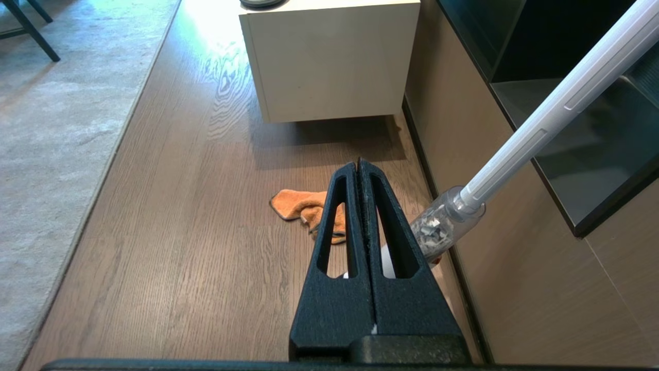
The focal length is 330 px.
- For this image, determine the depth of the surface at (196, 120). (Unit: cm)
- 106.9 cm.
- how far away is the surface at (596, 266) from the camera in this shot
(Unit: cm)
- 34.9 cm.
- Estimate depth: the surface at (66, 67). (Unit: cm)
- 126.4 cm.
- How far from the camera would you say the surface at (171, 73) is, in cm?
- 122.9 cm.
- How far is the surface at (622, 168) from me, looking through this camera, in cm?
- 41.9 cm.
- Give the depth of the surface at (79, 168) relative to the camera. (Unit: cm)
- 94.8 cm.
